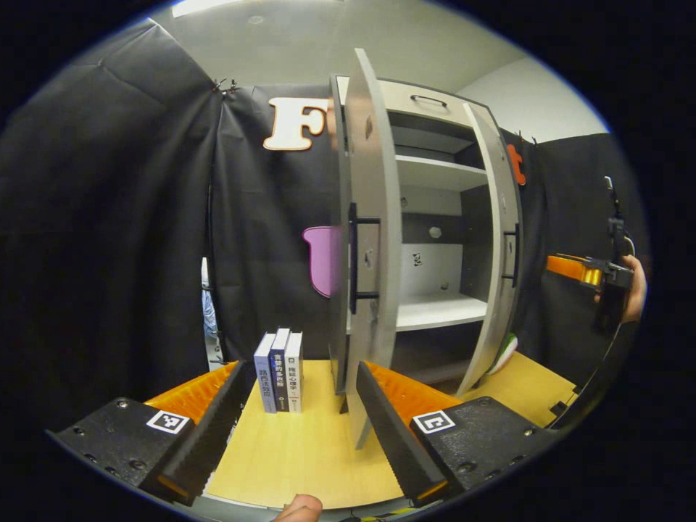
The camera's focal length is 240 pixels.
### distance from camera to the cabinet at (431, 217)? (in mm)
I'd estimate 801 millimetres.

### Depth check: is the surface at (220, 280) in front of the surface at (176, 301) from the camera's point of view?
No.

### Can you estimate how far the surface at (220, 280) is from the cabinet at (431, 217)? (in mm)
My estimate is 803 millimetres.

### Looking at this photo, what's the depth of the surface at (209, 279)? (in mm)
The depth is 712 millimetres.

